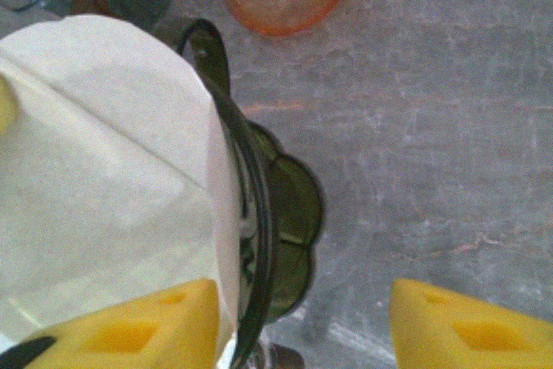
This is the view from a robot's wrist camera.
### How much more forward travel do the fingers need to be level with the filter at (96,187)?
Around 3.5 centimeters to go.

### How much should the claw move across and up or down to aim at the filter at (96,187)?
Translate 6.6 centimeters to the left and 1.1 centimeters up.

